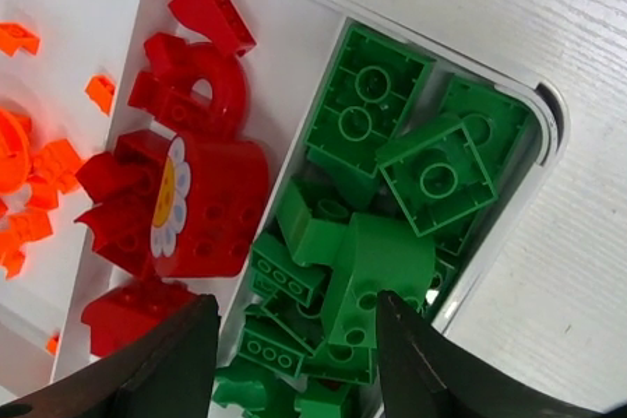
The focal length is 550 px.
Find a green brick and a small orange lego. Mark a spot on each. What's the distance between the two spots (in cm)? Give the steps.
Green brick: at (432, 167), depth ≈ 18.9 cm
Small orange lego: at (7, 37), depth ≈ 25.8 cm
Gap in the image plane ≈ 19.8 cm
Depth gap = 25.8 − 18.9 = 6.9 cm
Straight-line distance = √(gap in the image plane² + depth gap²) = √(19.8² + 6.9²) = 21.0 cm
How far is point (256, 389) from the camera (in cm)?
25.8
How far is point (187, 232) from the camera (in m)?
0.22
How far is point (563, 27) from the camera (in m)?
0.20
